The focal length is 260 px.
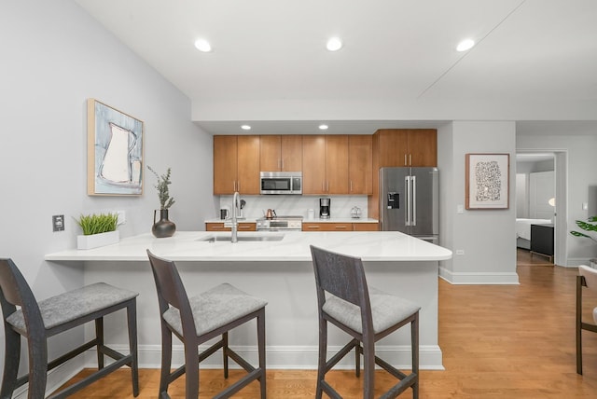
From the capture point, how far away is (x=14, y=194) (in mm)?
1419

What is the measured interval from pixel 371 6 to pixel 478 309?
312 cm

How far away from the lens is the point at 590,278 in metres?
1.68

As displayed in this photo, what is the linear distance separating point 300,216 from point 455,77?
292 cm

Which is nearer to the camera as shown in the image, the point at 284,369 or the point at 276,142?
the point at 284,369

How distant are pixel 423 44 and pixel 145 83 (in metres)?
2.58

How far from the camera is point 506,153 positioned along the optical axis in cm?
361

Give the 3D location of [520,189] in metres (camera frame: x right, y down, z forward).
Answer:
(6.74, -0.30, 7.91)

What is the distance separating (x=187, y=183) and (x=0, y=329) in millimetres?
2262

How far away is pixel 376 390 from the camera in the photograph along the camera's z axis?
1.67 m

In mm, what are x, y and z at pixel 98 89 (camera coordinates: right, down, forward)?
(-1507, -832, 1965)

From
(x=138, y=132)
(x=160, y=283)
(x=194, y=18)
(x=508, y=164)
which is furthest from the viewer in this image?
(x=508, y=164)

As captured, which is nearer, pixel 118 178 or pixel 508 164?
pixel 118 178

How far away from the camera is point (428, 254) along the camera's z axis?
5.01ft

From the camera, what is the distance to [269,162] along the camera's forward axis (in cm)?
438

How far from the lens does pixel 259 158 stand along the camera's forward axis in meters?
4.38

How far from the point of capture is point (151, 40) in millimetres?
2174

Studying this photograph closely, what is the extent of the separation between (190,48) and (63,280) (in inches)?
80.0

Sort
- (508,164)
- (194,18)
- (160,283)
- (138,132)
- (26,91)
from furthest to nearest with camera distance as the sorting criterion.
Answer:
(508,164), (138,132), (194,18), (26,91), (160,283)

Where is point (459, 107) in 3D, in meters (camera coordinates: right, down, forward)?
(2.17, -1.24, 3.52)

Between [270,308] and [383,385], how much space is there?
34.7 inches

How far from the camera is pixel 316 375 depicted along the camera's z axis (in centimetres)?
178

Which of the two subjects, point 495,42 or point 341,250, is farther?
point 495,42
